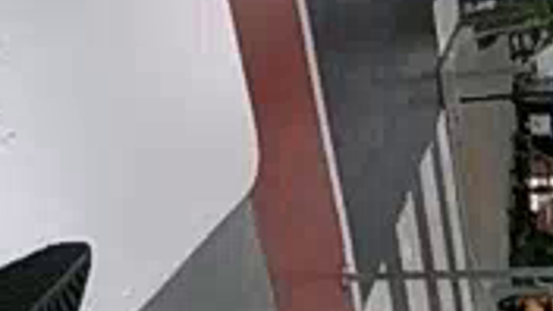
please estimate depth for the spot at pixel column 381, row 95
447.5 cm

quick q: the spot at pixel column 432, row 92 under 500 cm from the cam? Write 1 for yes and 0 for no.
0

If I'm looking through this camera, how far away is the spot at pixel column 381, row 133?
439.8 cm

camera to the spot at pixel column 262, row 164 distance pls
282.5 cm

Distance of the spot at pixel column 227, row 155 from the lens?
57.6 cm

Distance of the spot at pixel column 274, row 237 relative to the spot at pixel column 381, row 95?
186.9 cm

